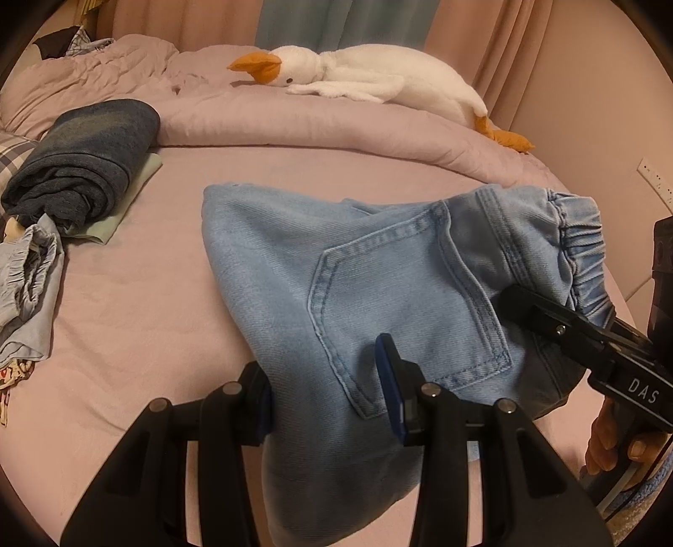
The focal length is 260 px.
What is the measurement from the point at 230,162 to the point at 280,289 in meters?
0.296

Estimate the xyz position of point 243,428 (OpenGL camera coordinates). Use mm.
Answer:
(-28, -46, -64)

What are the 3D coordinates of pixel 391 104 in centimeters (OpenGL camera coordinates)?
(12.5, 38.2, -47.3)

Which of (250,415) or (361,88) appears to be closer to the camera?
(250,415)

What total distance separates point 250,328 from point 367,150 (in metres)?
0.399

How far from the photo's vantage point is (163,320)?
0.167 metres

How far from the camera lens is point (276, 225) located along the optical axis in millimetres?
117

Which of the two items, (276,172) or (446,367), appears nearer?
(446,367)

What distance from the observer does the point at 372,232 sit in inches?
5.13

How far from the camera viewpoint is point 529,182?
48.2cm

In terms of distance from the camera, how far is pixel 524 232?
0.115m

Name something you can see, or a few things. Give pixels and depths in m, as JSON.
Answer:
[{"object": "light-blue jeans", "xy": [378, 274], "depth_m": 0.127}, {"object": "bed", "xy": [147, 315], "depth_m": 0.165}]

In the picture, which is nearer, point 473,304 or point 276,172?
point 473,304

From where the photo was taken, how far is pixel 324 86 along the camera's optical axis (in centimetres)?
40.9

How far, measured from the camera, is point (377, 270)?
5.02 inches

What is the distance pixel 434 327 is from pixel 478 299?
0.098 ft

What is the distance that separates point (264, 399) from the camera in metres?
0.079
